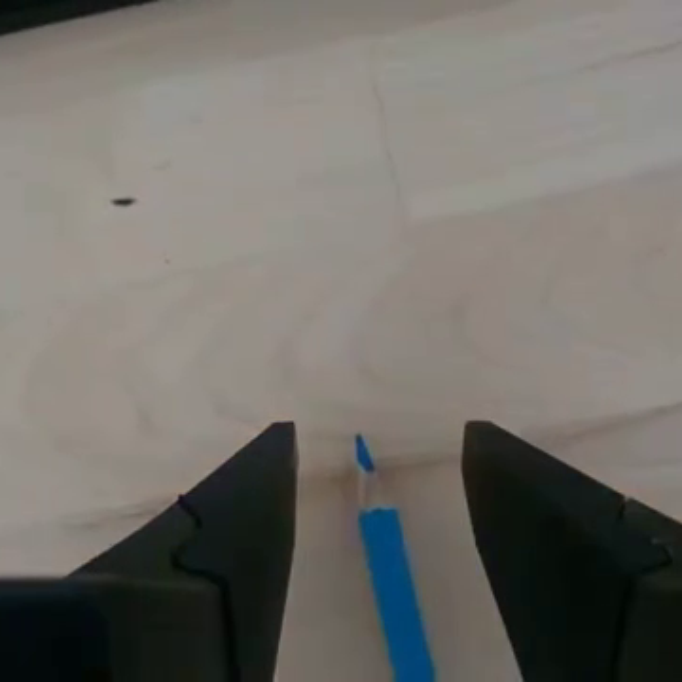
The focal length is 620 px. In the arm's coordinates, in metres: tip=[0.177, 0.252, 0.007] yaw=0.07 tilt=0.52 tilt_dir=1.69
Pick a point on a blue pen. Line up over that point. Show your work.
Blue pen: pixel (383, 569)
Going straight down, the gripper lands at: (381, 453)
Offset right in the picture: about 0.000 m
Offset up in the picture: about -0.022 m
Picture right, in the arm's axes = (cos(yaw), sin(yaw)) = (cos(0.07), sin(0.07)) = (0.998, 0.070)
Picture up, in the arm's axes = (-sin(yaw), cos(yaw)) = (-0.070, 0.998)
Move = offset right * picture right + offset up * picture up = 0.000 * (0.998, 0.070) + (-0.022) * (-0.070, 0.998) = (0.002, -0.022) m
New position = tip + move = (0.177, 0.252) + (0.002, -0.022) = (0.179, 0.230) m
Distance to move = sqrt(0.002^2 + (-0.022)^2) = 0.022 m
Lined up already (within 0.02 m)? 0.022 >= 0.02, so no
